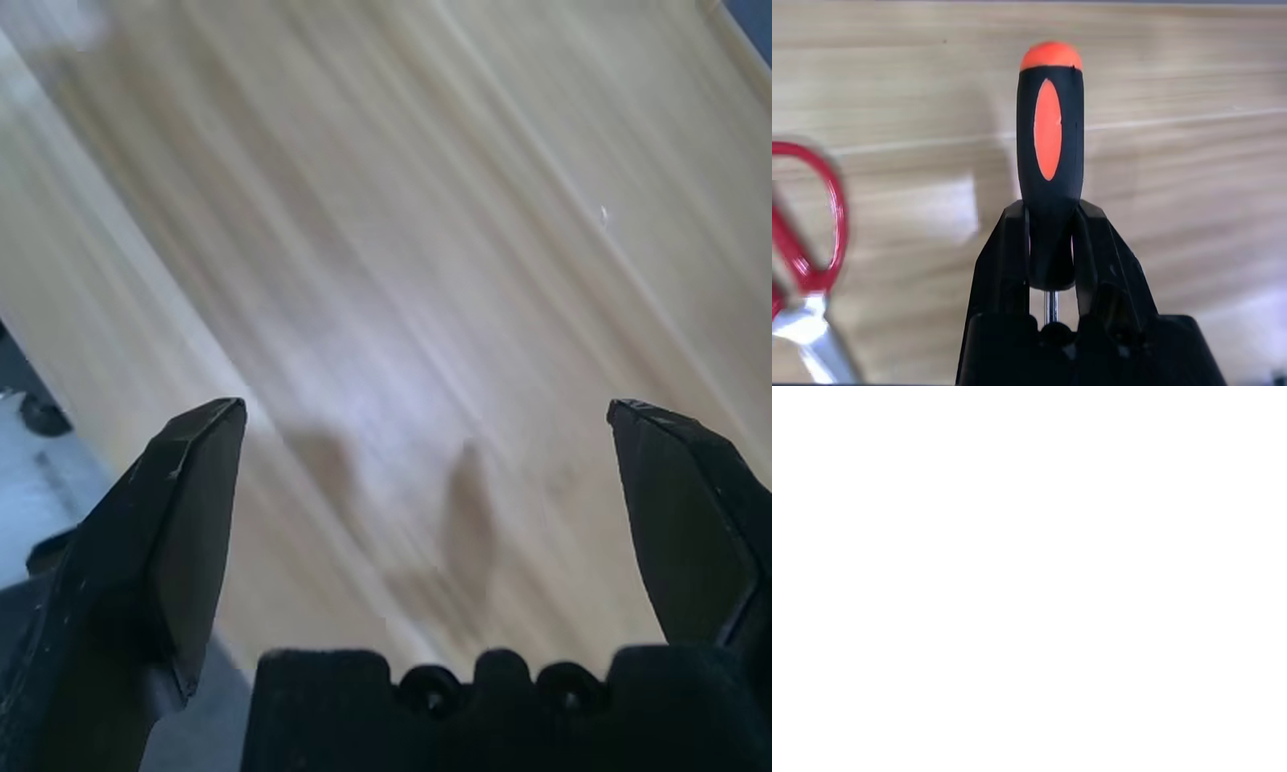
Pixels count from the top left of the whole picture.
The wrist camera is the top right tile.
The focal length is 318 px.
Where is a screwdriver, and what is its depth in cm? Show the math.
Position in the image: (1051, 161)
Opposite edges: (1020, 182), (1082, 182)
Apparent size = 1082 - 1020 = 62 px
Physical size ~ 2.3 cm
Distance = focal length * physical size / apparent size = 318 * 2.3 / 62 = 11.8 cm
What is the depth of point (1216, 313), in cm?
21.2
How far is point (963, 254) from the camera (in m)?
0.186
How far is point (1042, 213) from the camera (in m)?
0.117
